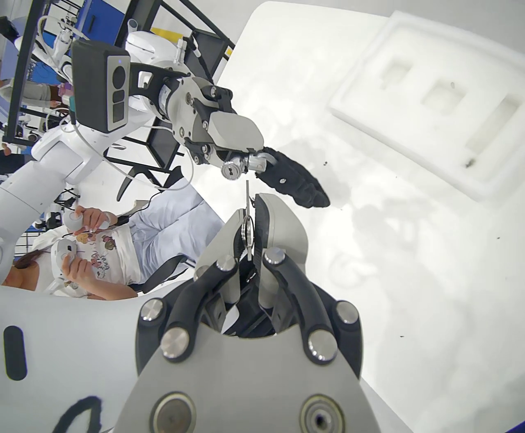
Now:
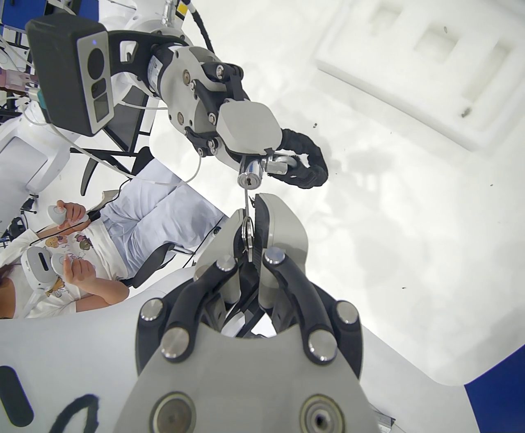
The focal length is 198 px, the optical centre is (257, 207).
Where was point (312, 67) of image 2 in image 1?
[327, 113]
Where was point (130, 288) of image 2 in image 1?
[139, 293]
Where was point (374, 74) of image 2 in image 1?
[381, 122]
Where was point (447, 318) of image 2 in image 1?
[447, 376]
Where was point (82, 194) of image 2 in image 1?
[117, 200]
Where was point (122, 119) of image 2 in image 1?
[163, 140]
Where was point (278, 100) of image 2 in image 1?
[295, 138]
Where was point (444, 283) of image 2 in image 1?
[445, 336]
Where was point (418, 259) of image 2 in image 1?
[419, 307]
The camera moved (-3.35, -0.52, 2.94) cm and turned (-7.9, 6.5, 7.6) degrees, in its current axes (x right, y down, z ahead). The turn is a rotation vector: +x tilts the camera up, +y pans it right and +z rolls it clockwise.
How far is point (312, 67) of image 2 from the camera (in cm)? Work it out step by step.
In image 1: (327, 113)
Lens distortion: small
Corrected for the turn = (327, 113) rotated by (7.9, -6.5, -7.6) degrees = (292, 73)
Disparity in x = 292 − 312 = -20 px
Pixels from centre = 292 − 257 = 35 px
Depth = (focal length × move right − pixels from centre × move ahead) ÷ disparity = (198 × (-3.35) − 35 × 2.94) ÷ (-20) = (-663.3 − 102.9) ÷ (-20) = -766.2 ÷ (-20) = 38.3 cm
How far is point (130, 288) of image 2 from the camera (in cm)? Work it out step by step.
In image 1: (139, 293)
Lens distortion: small
Corrected for the turn = (139, 293) rotated by (7.9, -6.5, -7.6) degrees = (125, 283)
Disparity in x = 125 − 130 = -5 px, too small to triangulate
Depth ≈ 80.1 cm
